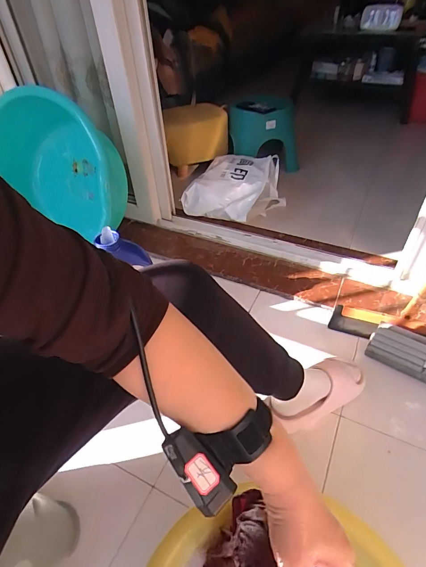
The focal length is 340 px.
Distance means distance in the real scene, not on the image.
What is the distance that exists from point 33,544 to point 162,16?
1.786 meters

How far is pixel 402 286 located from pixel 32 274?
1.006m

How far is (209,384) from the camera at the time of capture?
0.971 feet

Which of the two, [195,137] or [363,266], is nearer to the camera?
[363,266]

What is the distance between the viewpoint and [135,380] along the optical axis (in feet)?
0.983

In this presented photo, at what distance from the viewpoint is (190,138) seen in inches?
55.15

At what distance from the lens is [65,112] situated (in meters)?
0.908

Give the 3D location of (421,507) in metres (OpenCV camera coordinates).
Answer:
(0.390, 0.419, 0.638)

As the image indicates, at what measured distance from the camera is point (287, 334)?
37.76 inches

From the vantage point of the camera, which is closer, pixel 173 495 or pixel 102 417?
pixel 102 417

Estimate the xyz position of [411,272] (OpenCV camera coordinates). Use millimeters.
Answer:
(562, -31, 968)

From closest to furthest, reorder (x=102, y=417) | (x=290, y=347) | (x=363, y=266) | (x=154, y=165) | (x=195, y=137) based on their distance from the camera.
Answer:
(x=102, y=417)
(x=290, y=347)
(x=363, y=266)
(x=154, y=165)
(x=195, y=137)

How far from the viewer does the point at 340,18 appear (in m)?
1.695

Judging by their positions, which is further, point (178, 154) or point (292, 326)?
point (178, 154)

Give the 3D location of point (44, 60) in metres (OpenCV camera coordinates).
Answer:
(-0.555, -0.734, 1.124)

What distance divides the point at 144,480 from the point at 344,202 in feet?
3.851

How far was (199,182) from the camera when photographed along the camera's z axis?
1.206 metres

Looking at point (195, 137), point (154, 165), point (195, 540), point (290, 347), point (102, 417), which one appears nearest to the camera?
point (102, 417)

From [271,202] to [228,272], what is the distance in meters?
0.391

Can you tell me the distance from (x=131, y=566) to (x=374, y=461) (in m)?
0.496

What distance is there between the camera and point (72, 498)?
0.661m

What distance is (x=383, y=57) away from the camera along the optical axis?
1.712 meters

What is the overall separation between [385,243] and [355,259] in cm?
29.7
